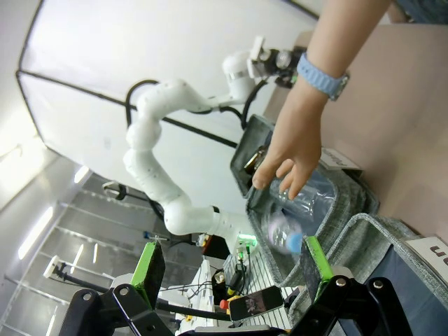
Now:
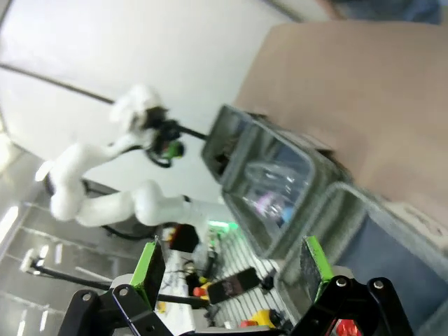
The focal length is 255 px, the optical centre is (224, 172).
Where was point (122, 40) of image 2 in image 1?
[151, 48]
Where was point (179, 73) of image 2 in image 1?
[211, 81]
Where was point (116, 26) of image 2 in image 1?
[144, 34]
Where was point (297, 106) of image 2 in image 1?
[326, 118]
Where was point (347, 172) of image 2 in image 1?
[374, 195]
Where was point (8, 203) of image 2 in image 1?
[43, 204]
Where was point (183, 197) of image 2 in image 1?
[213, 207]
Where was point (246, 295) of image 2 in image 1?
[271, 314]
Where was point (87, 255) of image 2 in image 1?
[123, 257]
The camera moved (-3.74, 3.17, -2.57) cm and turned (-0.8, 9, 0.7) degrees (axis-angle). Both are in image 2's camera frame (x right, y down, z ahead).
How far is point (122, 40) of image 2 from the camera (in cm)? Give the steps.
Same point in image 1: (151, 48)
Lens distortion: too large to triangulate
Depth: about 117.1 cm
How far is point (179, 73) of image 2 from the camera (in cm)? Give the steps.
Same point in image 1: (211, 81)
Lens distortion: too large to triangulate
Depth: about 135.2 cm
